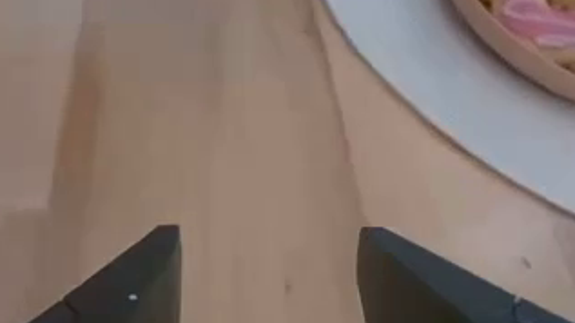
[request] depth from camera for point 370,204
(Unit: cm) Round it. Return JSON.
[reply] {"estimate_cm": 28}
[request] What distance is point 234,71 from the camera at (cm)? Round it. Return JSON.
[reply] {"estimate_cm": 30}
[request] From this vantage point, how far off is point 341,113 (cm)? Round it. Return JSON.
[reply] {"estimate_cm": 31}
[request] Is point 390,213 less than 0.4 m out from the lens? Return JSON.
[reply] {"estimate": true}
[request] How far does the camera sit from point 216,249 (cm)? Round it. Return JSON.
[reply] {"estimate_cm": 23}
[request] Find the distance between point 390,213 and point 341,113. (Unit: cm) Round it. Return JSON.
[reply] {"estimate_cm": 6}
